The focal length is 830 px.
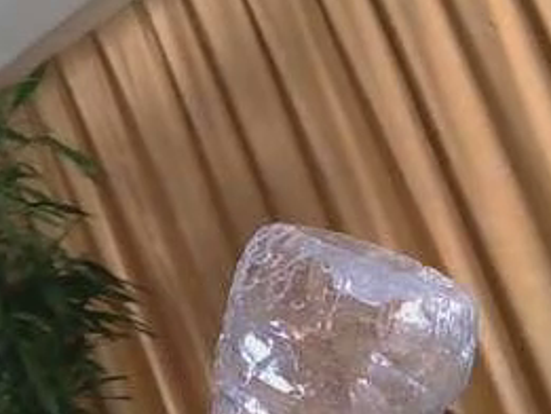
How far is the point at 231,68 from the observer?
2.56 m

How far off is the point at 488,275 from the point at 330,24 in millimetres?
832

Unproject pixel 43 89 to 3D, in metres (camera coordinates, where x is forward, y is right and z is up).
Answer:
(2.852, -0.793, 0.395)

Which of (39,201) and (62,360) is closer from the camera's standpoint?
(62,360)

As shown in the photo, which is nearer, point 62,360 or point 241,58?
point 62,360

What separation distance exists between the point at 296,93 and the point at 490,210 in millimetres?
660

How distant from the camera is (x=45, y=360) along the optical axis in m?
1.97

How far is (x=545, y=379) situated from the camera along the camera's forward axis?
2.13 m

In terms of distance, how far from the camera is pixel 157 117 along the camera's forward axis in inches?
105.82

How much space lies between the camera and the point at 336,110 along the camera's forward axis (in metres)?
2.40

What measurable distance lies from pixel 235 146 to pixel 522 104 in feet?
2.79

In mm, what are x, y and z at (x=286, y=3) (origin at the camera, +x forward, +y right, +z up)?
(2472, 28, 581)

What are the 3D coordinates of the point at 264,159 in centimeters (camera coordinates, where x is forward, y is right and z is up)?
(251.4, -3.3, 13.7)

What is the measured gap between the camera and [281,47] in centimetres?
248.0

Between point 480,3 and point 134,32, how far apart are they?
1.10 metres

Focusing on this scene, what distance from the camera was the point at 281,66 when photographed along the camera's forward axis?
2.48m

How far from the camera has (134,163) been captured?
8.959ft

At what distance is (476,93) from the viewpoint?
2.21m

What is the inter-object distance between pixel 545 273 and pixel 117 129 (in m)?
1.43

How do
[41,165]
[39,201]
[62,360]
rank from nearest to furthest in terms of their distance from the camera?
[62,360] < [39,201] < [41,165]

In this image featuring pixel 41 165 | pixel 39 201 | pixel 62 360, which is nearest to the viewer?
pixel 62 360

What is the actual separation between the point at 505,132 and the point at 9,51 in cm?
147.7
